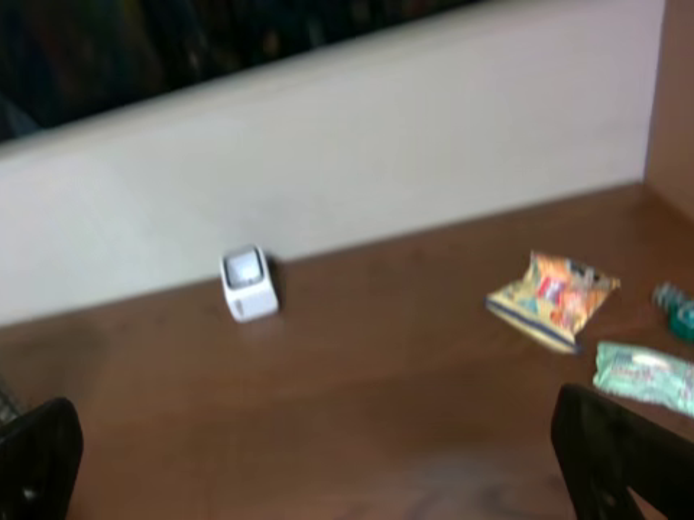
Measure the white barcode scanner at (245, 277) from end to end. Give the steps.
Physical size ≈ 13.9 cm
Endpoints: (238, 250), (257, 318)
Size in pixels = √((257 − 238)² + (318 − 250)²) = 71 px
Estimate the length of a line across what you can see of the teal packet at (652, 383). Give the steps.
Physical size ≈ 6.4 cm
Endpoints: (647, 401), (661, 353)
Size in pixels = √((661 − 647)² + (401 − 353)²) = 50 px
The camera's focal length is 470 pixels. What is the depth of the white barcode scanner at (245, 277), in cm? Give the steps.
Depth = focal length × physical size / size in pixels = 470 × 13.9 / 71 = 92.0 cm
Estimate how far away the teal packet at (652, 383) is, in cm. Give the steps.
Depth = focal length × physical size / size in pixels = 470 × 6.4 / 50 = 60.2 cm
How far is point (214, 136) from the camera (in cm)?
85.0
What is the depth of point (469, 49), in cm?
77.1
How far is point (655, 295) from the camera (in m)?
0.668
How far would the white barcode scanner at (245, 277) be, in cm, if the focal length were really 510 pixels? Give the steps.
Depth = focal length × physical size / size in pixels = 510 × 13.9 / 71 = 99.8 cm
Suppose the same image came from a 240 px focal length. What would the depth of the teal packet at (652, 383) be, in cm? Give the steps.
Depth = focal length × physical size / size in pixels = 240 × 6.4 / 50 = 30.7 cm
